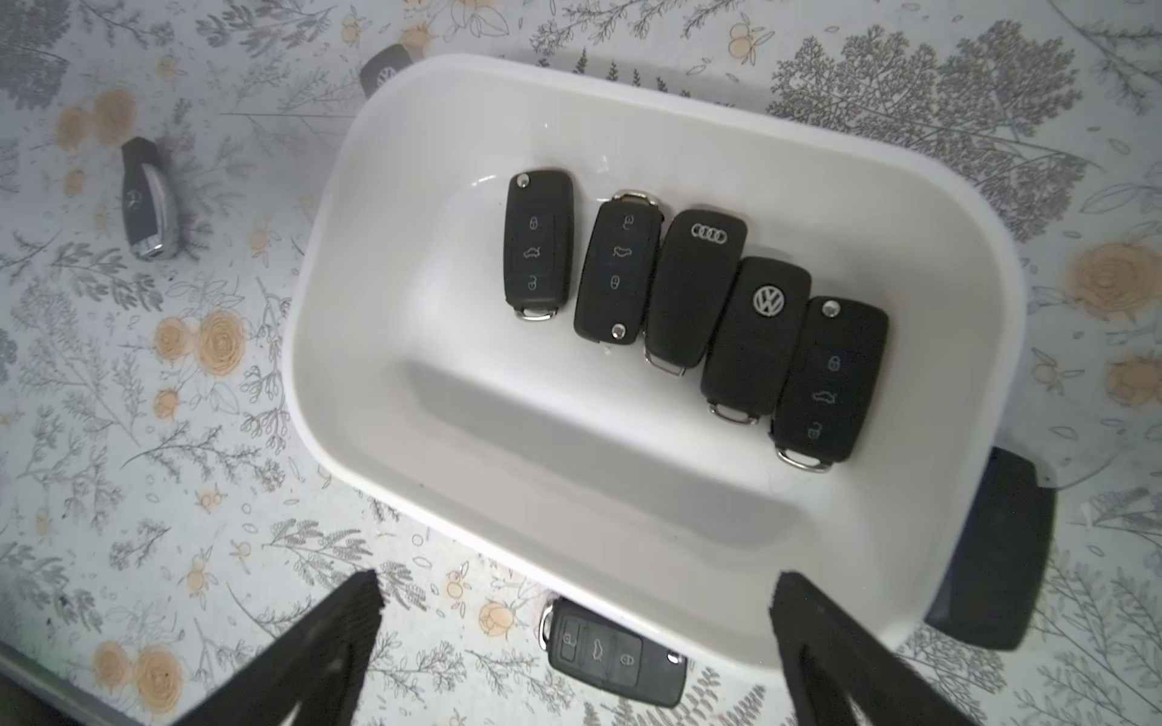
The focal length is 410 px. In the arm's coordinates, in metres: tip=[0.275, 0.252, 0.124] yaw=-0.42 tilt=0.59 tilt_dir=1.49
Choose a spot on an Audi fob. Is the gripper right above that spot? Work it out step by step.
Audi fob: at (825, 399)
Spot straight below the gripper: (624, 495)
Gap right in the image ~ 0.084 m
Gap up in the image ~ 0.044 m
Image right, in the arm's axes = (cos(yaw), sin(yaw)) = (cos(-0.42), sin(-0.42)) = (0.913, -0.408)
Image up, in the arm's axes = (-sin(yaw), cos(yaw)) = (0.408, 0.913)
Move = gap right * image right + gap up * image up = 0.084 * (0.913, -0.408) + 0.044 * (0.408, 0.913) = (0.095, 0.006) m
Goal = tip + move = (0.275, 0.252) + (0.095, 0.006) = (0.370, 0.258) m
Distance to move = sqrt(0.095**2 + 0.006**2) = 0.095 m
Lined up (within 0.02 m)? 0.095 >= 0.02, so no
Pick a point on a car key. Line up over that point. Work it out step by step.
Car key: at (627, 228)
Spot straight below the gripper: (624, 495)
Gap right in the image ~ 0.003 m
Gap up in the image ~ 0.118 m
Image right, in the arm's axes = (cos(yaw), sin(yaw)) = (cos(-0.42), sin(-0.42)) = (0.913, -0.408)
Image up, in the arm's axes = (-sin(yaw), cos(yaw)) = (0.408, 0.913)
Move = gap right * image right + gap up * image up = 0.003 * (0.913, -0.408) + 0.118 * (0.408, 0.913) = (0.051, 0.107) m
Goal = tip + move = (0.275, 0.252) + (0.051, 0.107) = (0.326, 0.359) m
Distance to move = sqrt(0.051**2 + 0.107**2) = 0.119 m
Already lined up (within 0.02 m)? 0.119 >= 0.02, so no
